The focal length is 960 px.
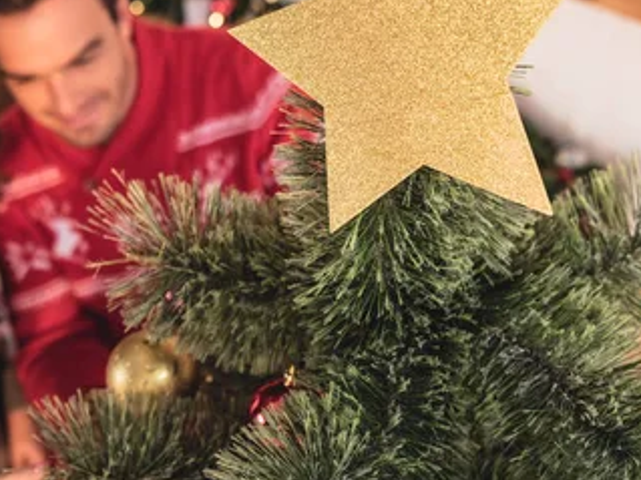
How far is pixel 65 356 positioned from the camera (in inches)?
45.9

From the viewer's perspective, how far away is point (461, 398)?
53 centimetres

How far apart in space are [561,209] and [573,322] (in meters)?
0.09

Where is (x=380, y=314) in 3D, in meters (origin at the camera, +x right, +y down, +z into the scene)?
(0.03, 0.04, 0.52)

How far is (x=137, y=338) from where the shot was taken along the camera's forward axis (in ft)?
2.10

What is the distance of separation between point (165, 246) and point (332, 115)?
0.13m

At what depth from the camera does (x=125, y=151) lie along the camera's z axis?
1265 millimetres

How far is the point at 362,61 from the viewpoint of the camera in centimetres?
49

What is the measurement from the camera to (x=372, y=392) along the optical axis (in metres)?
0.52

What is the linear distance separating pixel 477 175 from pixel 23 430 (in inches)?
33.9

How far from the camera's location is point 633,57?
136 cm

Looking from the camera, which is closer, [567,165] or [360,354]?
[360,354]

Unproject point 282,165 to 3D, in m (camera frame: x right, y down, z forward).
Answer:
(-0.02, -0.04, 0.53)

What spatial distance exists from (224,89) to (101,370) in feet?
1.45

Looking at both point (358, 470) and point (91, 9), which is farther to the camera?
point (91, 9)

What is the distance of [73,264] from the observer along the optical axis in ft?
4.08

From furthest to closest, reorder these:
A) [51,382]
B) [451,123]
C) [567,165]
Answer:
[567,165]
[51,382]
[451,123]

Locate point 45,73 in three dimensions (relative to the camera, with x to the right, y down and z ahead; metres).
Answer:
(-0.32, -0.19, 1.10)

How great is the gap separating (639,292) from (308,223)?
22 centimetres

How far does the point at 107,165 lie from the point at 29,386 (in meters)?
0.30

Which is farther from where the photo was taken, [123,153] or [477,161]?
[123,153]

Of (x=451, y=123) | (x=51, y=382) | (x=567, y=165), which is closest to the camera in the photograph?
(x=451, y=123)

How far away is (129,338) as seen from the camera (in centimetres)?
64
